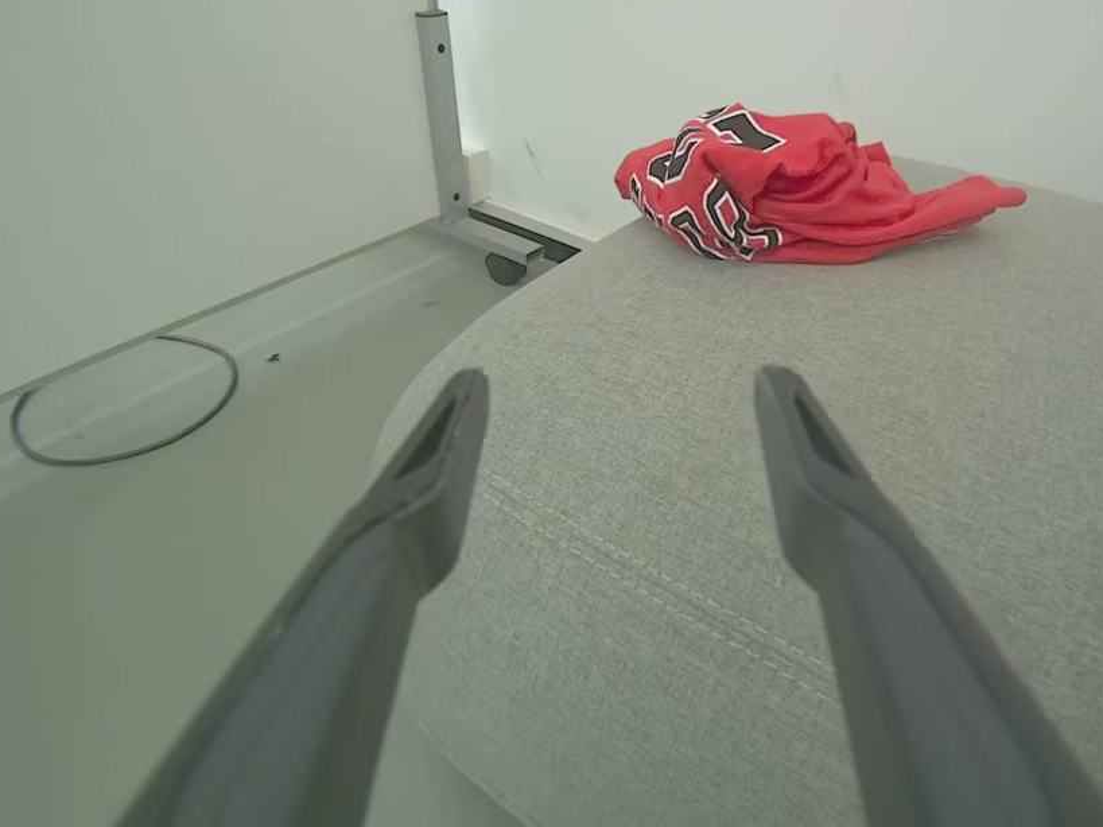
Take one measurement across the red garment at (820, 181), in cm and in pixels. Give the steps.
Physical span ≈ 8.4 cm
Edge pixels: (815, 261), (826, 115)
Span in pixels = sqrt((826 - 815)^2 + (261 - 115)^2) = 146 px
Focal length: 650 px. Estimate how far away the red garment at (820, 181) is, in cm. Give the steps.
Distance = focal length * physical span / span in pixels = 650 * 8.4 / 146 = 37.4 cm
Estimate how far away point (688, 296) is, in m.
0.360
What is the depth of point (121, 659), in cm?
51.0
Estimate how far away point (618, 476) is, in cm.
27.4
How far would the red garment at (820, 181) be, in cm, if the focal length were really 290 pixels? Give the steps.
Distance = focal length * physical span / span in pixels = 290 * 8.4 / 146 = 16.7 cm
